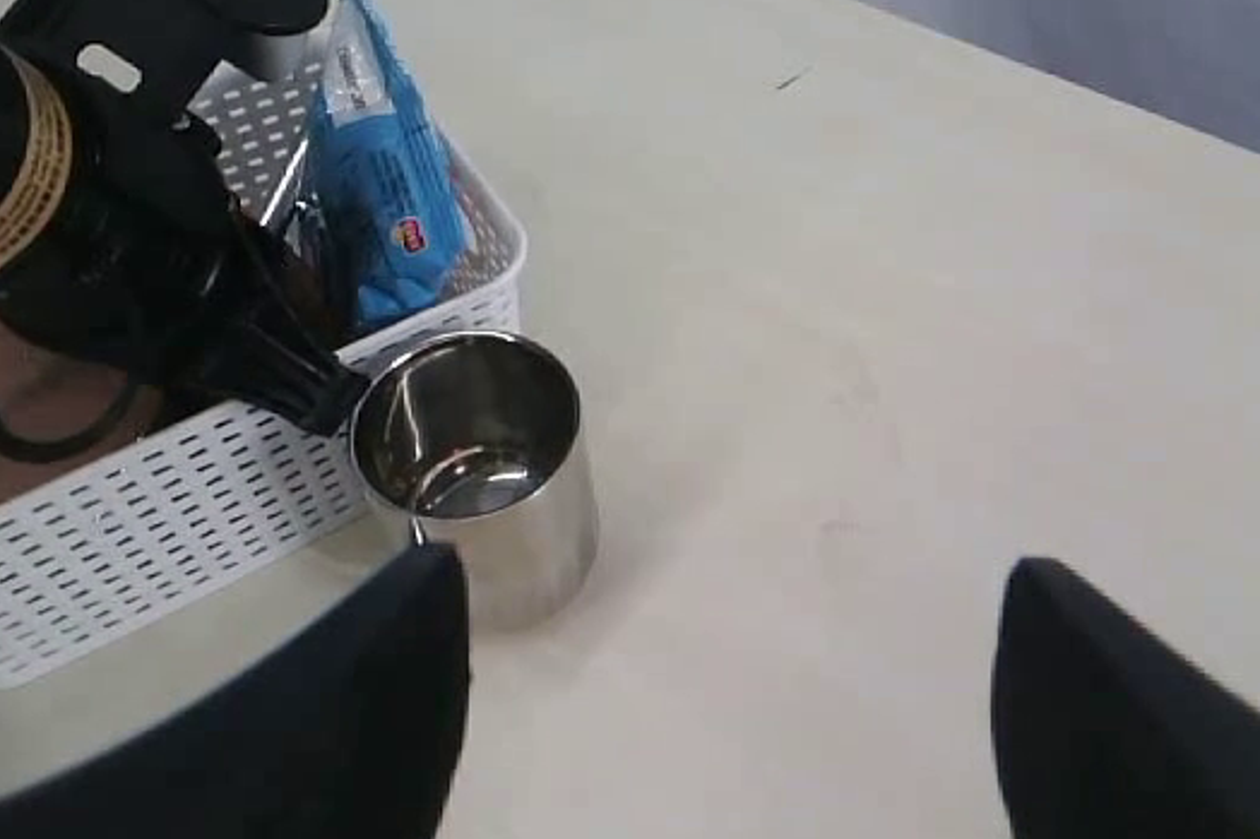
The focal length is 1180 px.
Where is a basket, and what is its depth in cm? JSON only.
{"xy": [119, 542], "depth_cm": 35.4}
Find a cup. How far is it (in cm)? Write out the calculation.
Location: (467, 426)
Endpoints: (450, 334), (496, 628)
Size in pixels = √((496 − 450)² + (628 − 334)²) = 298 px
Real size ≈ 9.7 cm
Distance = focal length × real size / size in pixels = 1180 × 9.7 / 298 = 38.4 cm
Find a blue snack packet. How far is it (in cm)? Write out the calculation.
Location: (381, 179)
Endpoints: (308, 160), (439, 132)
Size in pixels = √((439 − 308)² + (160 − 132)²) = 134 px
Real size ≈ 4.4 cm
Distance = focal length × real size / size in pixels = 1180 × 4.4 / 134 = 38.7 cm
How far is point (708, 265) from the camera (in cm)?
48.7
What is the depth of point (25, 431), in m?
0.335
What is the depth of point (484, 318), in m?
0.371
